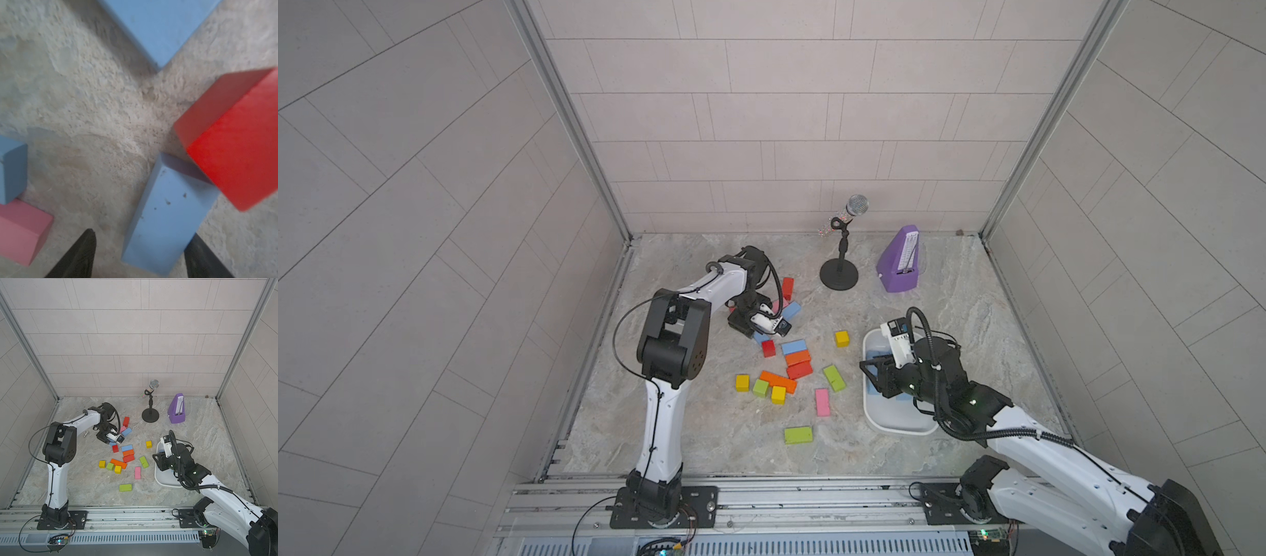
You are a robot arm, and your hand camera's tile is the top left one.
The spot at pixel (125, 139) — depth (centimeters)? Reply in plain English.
The estimated depth of the spot at pixel (125, 139) from the camera is 7.6 cm.
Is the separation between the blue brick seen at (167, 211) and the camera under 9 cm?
Yes
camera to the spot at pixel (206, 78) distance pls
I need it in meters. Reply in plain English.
The depth of the spot at pixel (206, 78) is 0.065 m.
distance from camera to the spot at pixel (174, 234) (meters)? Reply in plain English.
The z-distance from the camera to the spot at pixel (174, 234) is 0.073 m.
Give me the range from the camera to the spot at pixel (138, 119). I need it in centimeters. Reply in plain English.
Looking through the camera, the spot at pixel (138, 119) is about 7.3 cm away.
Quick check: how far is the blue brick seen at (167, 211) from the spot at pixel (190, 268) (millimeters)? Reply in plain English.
The actual distance between the blue brick seen at (167, 211) and the spot at pixel (190, 268) is close to 33 mm.
